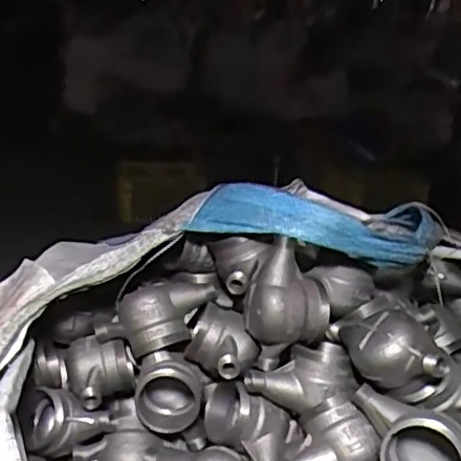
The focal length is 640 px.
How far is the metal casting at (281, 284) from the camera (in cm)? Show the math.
Opposite edges: (285, 236), (285, 344)
True size ≈ 12.5 cm
Size in pixels = 344 - 236 = 108 px
Distance = focal length · true size / size in pixels = 640 · 12.5 / 108 = 74.1 cm
